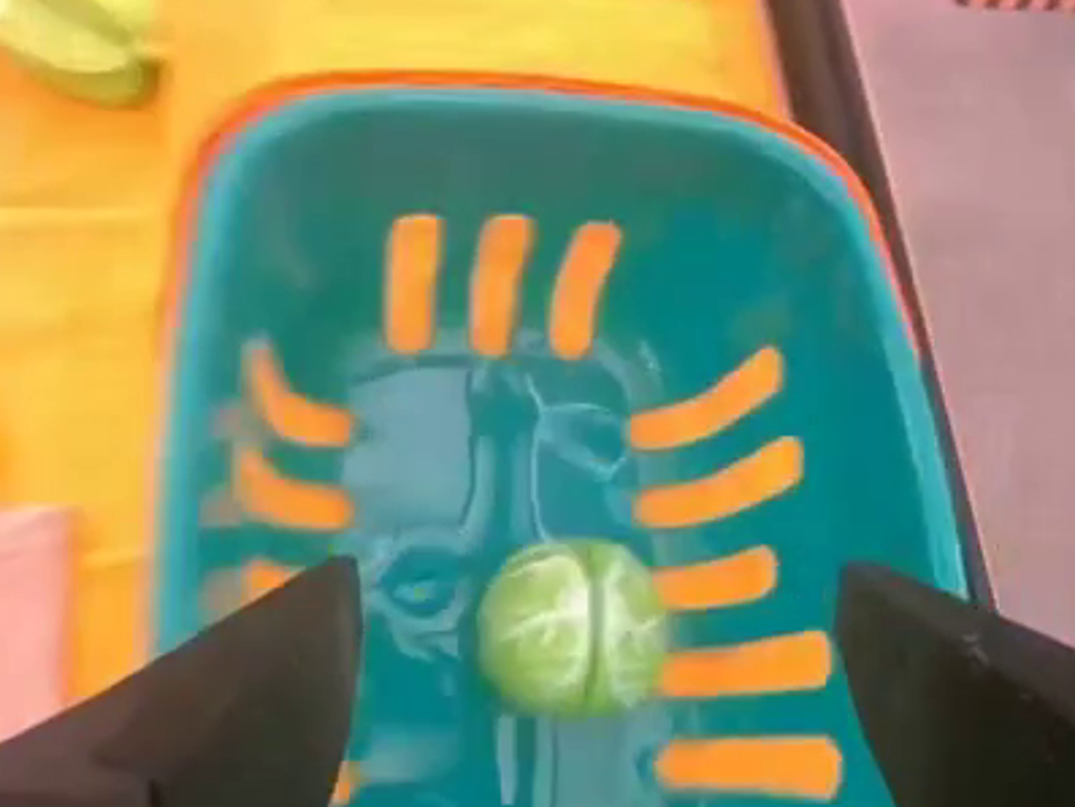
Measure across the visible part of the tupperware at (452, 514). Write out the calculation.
True size ≈ 15.9 cm
Opposite edges: (158, 514), (954, 514)
Size in the image = 954 - 158 = 796 px
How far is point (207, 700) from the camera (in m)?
0.072
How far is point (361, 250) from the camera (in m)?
0.239
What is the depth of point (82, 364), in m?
0.261
